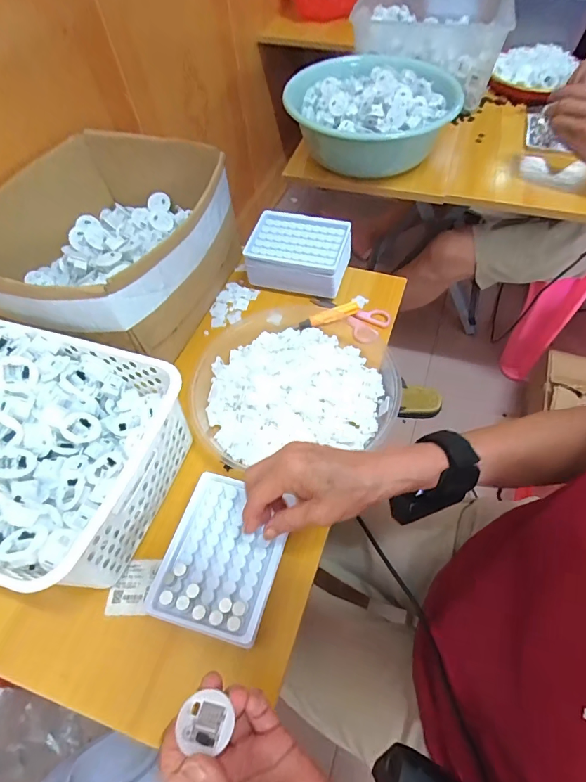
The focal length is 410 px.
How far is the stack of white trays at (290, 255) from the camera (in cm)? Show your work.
Edges: (244, 246), (349, 263)
Actual size ≈ 15.3 cm
Size in the image = √((349 − 244)² + (263 − 246)²) = 106 px
Distance from the camera = focal length × actual size ÷ size in the image = 410 × 15.3 ÷ 106 = 59.2 cm
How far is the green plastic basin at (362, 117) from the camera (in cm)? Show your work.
Edges: (282, 103), (464, 103)
Actual size ≈ 32.5 cm
Size in the image = 464 − 282 = 182 px
Distance from the camera = focal length × actual size ÷ size in the image = 410 × 32.5 ÷ 182 = 73.2 cm
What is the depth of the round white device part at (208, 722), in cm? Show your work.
Edges: (205, 687), (205, 755)
Actual size ≈ 4.1 cm
Size in the image = 755 − 687 = 68 px
Distance from the camera = focal length × actual size ÷ size in the image = 410 × 4.1 ÷ 68 = 24.7 cm
